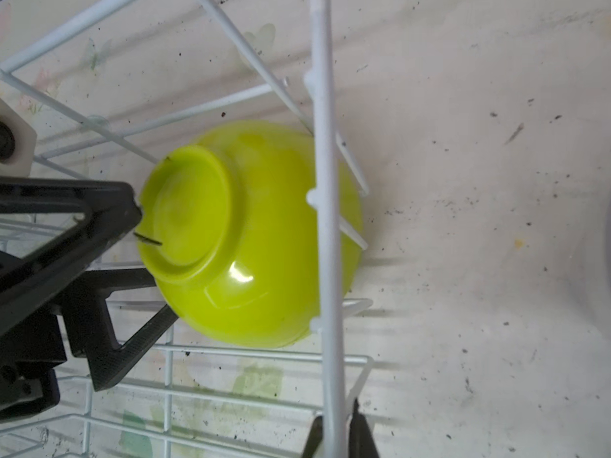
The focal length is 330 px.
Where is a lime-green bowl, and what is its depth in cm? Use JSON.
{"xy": [230, 223], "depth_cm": 11.9}
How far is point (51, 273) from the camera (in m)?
0.10
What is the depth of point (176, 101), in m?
0.27
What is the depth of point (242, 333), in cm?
13.5
